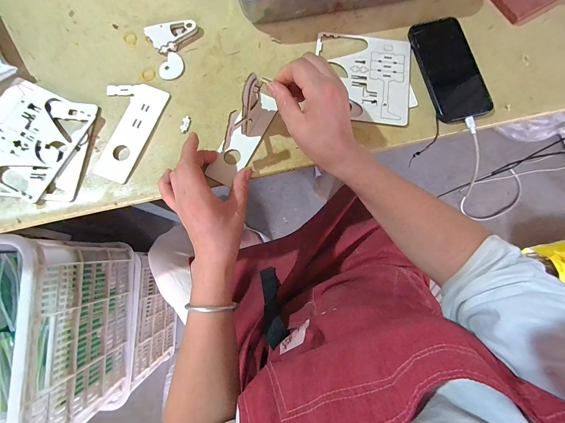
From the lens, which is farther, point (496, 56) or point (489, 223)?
point (489, 223)

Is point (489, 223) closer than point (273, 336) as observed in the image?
No

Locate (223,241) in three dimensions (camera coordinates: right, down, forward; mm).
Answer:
(-71, 37, 313)

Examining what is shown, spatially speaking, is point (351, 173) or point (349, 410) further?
point (351, 173)

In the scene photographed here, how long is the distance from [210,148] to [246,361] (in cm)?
34.9

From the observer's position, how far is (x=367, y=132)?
37.0 cm

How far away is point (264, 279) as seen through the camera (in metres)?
0.560

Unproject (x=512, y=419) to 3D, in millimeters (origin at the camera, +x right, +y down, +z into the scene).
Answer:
(147, 133, 165)

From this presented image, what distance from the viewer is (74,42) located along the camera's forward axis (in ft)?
1.309

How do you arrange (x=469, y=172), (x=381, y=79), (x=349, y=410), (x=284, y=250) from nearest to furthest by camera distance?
(x=349, y=410) → (x=381, y=79) → (x=284, y=250) → (x=469, y=172)

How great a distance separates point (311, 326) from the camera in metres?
0.336

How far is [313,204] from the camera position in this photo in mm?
1109

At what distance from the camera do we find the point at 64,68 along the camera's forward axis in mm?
388

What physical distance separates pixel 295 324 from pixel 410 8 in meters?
0.537

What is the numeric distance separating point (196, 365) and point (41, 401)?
383 mm

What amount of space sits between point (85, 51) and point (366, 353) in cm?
55.7

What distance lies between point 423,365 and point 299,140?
24.2 centimetres

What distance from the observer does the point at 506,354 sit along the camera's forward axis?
0.758 feet

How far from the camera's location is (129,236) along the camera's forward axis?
749 mm

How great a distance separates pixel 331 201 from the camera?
2.060 ft

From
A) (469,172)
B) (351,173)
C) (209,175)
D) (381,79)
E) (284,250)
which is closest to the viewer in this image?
(351,173)

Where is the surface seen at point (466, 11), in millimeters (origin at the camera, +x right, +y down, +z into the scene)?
(294, -321, 414)

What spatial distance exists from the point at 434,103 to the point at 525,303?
0.282m
